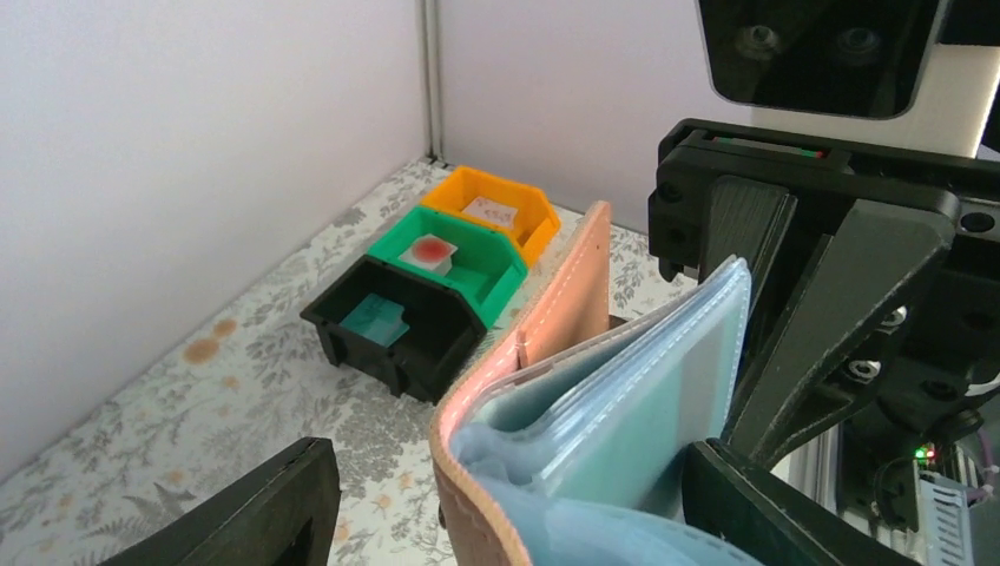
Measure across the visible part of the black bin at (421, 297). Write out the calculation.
Physical size ≈ 12.7 cm
Edges: (367, 373), (417, 276)
Size in pixels = sqrt((417 - 367)^2 + (373 - 276)^2) = 109 px
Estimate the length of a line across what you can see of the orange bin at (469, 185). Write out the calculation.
Physical size ≈ 18.2 cm
Edges: (448, 178), (551, 238)
Size in pixels = sqrt((551 - 448)^2 + (238 - 178)^2) = 119 px
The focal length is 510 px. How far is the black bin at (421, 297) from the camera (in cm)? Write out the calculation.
Distance from the camera = focal length * physical size / size in pixels = 510 * 12.7 / 109 = 59.4 cm
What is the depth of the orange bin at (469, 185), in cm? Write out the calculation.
Distance from the camera = focal length * physical size / size in pixels = 510 * 18.2 / 119 = 78.0 cm
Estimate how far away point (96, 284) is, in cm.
51.7
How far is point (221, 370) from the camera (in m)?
0.607
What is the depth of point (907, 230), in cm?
11.2
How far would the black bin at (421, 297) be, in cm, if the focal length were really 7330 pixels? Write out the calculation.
Distance from the camera = focal length * physical size / size in pixels = 7330 * 12.7 / 109 = 854.0 cm
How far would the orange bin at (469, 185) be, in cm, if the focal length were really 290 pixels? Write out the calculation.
Distance from the camera = focal length * physical size / size in pixels = 290 * 18.2 / 119 = 44.4 cm
